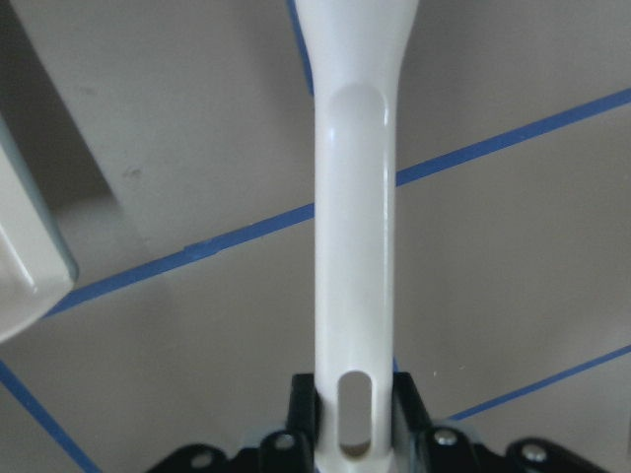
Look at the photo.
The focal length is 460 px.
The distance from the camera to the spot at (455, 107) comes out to 27.3 centimeters.
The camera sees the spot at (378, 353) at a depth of 14.0 centimeters.
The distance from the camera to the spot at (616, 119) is 30.3 centimeters.
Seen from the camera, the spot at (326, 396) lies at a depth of 14.2 centimeters.
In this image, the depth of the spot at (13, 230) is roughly 23.9 centimeters.
